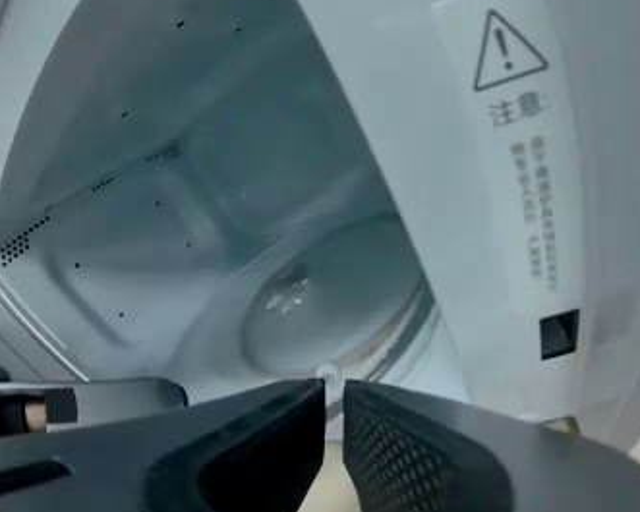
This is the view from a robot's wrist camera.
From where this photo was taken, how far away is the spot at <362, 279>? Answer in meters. about 0.216 meters
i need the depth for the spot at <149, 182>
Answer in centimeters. about 32.1 centimeters
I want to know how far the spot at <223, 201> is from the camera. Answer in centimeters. about 39.2 centimeters
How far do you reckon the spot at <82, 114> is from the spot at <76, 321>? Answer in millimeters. about 168 millimeters
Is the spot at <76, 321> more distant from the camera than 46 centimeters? no
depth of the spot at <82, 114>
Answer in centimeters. about 16.4 centimeters
